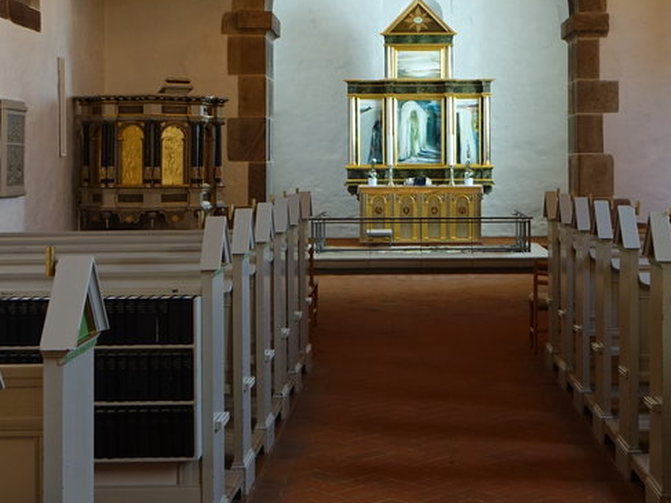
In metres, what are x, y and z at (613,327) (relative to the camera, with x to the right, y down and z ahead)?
(1.49, 0.41, 6.27)

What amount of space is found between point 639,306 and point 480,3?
13.0 metres

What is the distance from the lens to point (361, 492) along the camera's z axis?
519 cm

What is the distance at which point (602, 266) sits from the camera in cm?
609

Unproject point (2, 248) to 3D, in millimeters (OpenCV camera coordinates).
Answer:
(-1783, -25, 6567)

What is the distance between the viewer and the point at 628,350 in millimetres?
5319

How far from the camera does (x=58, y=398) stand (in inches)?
105

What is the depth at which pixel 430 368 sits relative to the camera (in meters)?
7.88

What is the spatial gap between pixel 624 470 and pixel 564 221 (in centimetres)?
266

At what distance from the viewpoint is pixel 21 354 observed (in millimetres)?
4352

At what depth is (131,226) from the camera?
35.9ft

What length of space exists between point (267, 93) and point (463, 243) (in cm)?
416

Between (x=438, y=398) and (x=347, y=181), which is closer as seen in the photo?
(x=438, y=398)

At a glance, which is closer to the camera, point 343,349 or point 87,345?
point 87,345

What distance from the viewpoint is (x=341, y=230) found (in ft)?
57.1

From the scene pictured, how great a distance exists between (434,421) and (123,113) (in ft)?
17.3

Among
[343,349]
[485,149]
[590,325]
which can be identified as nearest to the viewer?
[590,325]

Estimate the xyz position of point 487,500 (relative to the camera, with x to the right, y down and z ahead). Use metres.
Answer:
(0.65, 1.05, 5.05)

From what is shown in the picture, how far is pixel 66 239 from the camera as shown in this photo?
6.93 m

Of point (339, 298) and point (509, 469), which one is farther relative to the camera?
point (339, 298)

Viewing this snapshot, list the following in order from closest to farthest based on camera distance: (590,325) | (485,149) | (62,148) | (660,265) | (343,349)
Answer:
(660,265)
(590,325)
(343,349)
(62,148)
(485,149)

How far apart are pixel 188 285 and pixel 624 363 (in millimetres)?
2125

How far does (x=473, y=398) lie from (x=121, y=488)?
117 inches
